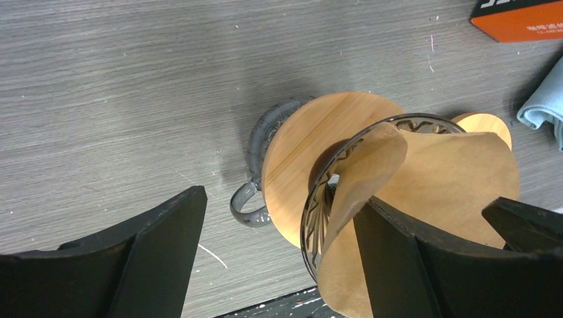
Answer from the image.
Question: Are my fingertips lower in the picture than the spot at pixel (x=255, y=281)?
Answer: No.

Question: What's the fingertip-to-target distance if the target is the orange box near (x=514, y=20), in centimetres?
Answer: I'd put it at 29.4 cm.

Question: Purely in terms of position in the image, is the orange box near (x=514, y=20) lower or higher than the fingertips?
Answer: In the image, the orange box near (x=514, y=20) appears higher than the fingertips.

